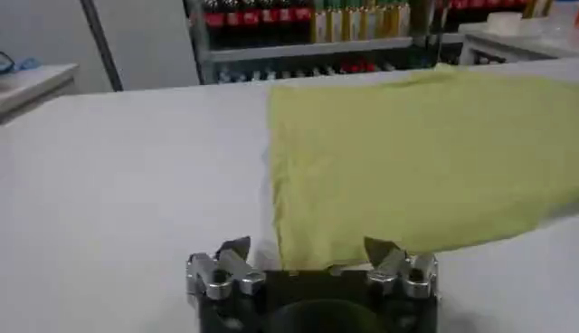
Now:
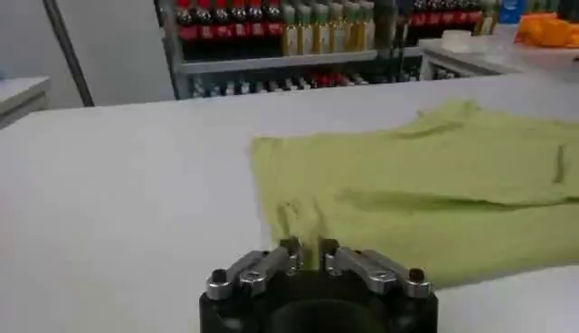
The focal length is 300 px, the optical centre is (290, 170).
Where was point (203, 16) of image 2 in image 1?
[229, 3]
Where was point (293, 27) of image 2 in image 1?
[322, 13]
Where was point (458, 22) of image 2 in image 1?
[505, 4]
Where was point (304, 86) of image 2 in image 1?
[331, 73]
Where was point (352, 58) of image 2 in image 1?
[384, 45]
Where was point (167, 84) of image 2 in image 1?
[193, 74]
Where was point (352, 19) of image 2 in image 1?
[385, 3]
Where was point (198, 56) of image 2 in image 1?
[224, 44]
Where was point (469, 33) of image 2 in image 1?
[519, 15]
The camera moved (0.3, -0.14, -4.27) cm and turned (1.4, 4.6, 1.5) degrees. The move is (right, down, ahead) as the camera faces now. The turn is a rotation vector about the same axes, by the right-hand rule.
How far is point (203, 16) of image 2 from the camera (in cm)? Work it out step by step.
In image 1: (229, 3)
Lens distortion: small
With the camera's turn undone = (229, 3) rotated by (-1.4, -4.6, -1.5) degrees = (200, 11)
Parallax in y = 11 − 16 = -5 px, too small to triangulate
Estimated depth ≈ 120.9 cm
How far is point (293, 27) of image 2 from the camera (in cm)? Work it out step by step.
In image 1: (322, 13)
Lens distortion: small
With the camera's turn undone = (322, 13) rotated by (-1.4, -4.6, -1.5) degrees = (294, 22)
Parallax in y = 22 − 27 = -5 px, too small to triangulate
Estimated depth ≈ 129.0 cm
